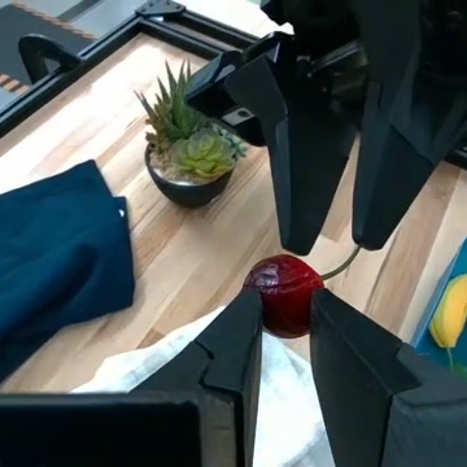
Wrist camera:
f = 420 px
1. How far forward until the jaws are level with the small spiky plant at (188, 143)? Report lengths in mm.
367 millimetres
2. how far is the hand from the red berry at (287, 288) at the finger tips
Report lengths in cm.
0.7 centimetres
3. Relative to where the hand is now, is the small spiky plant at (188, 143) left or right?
Left
